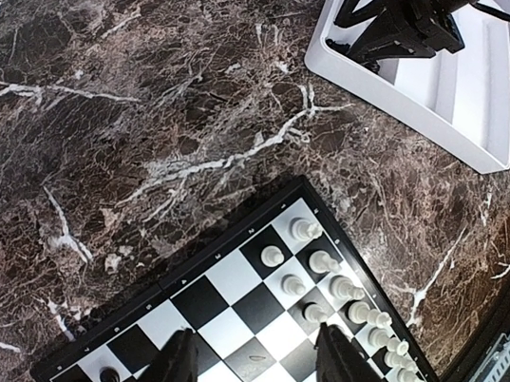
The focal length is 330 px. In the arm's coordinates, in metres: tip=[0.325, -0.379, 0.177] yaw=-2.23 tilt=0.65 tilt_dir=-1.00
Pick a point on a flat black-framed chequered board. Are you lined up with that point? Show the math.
Flat black-framed chequered board: pixel (237, 276)
Going straight down, the gripper lands at: (207, 280)
Gap right in the image ≈ 0.023 m
Gap up in the image ≈ 0.004 m
Image right, in the arm's axes = (cos(yaw), sin(yaw)) = (cos(-2.23), sin(-2.23)) = (-0.612, -0.790)
Image up, in the arm's axes = (-sin(yaw), cos(yaw)) = (0.790, -0.612)
Move = gap right × image right + gap up × image up = 0.023 × (-0.612, -0.790) + 0.004 × (0.790, -0.612) = (-0.011, -0.021) m
Goal = tip + move = (0.325, -0.379) + (-0.011, -0.021) = (0.314, -0.400) m
Distance to move = √((-0.011)² + (-0.021)²) = 0.024 m
Lined up (within 0.02 m)? 0.024 ≥ 0.02, so no
